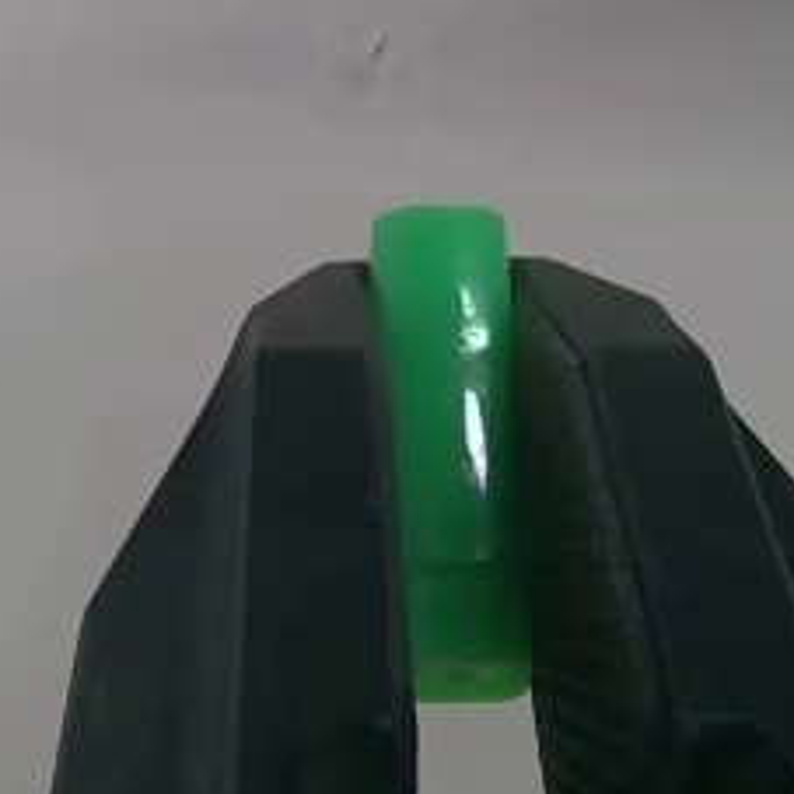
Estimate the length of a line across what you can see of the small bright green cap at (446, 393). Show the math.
True size ≈ 3.2 cm
Opposite edges: (436, 209), (463, 702)
Apparent size = √((463 − 436)² + (702 − 209)²) = 494 px
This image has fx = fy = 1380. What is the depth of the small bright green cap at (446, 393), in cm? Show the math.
Distance from the camera = focal length × true size / apparent size = 1380 × 3.2 / 494 = 8.9 cm
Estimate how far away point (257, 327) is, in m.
0.084
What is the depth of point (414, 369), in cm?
8.9
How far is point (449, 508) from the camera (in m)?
0.085
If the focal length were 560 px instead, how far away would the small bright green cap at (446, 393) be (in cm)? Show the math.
Distance from the camera = focal length × true size / apparent size = 560 × 3.2 / 494 = 3.6 cm
